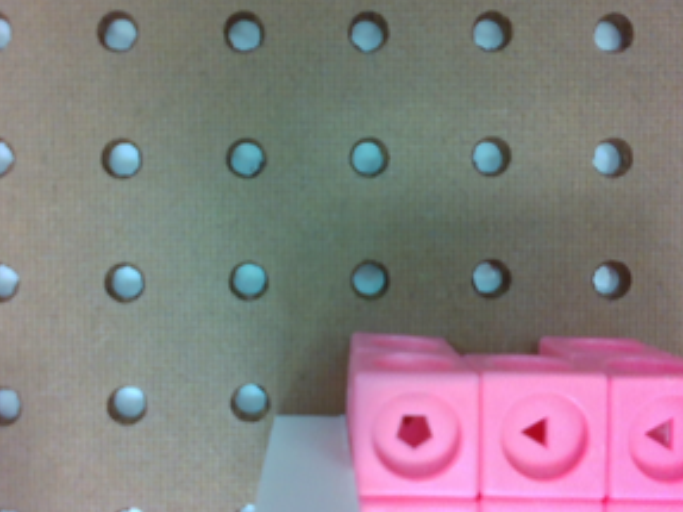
Operator: What's the depth to pixel (72, 467)? No need to be exact.
Robot: The scene depth at pixel (72, 467) is 15cm.
Operator: From where this photo was taken, how far away is pixel (167, 486)? No need to be exact.
Robot: Pixel (167, 486) is at a depth of 15cm.
Operator: At what distance from the camera does pixel (517, 403) appear? No need to be exact.
Robot: The camera sees pixel (517, 403) at a depth of 12cm.
Operator: Report the depth value at pixel (679, 39). No need to be exact.
Robot: The distance from the camera to pixel (679, 39) is 15cm.
